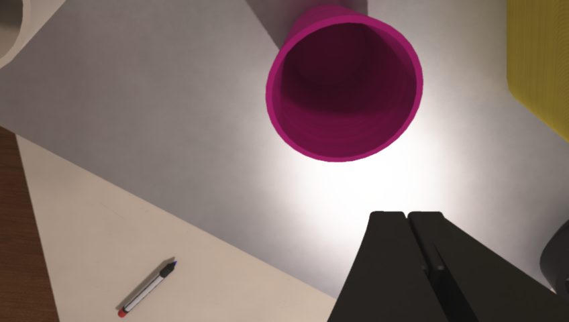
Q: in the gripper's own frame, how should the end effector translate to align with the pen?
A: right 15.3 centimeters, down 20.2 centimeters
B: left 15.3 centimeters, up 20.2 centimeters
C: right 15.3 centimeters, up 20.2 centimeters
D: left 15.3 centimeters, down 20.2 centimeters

D

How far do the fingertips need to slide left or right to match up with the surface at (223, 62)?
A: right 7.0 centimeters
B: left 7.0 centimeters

B

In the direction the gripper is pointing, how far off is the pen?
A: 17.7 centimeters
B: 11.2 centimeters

A

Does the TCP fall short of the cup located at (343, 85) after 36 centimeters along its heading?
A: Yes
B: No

B

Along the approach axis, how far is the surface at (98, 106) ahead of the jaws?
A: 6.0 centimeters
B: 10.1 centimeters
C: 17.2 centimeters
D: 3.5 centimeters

C

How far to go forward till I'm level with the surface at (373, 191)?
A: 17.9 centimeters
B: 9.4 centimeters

A

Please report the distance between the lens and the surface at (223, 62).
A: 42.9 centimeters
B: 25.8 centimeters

B

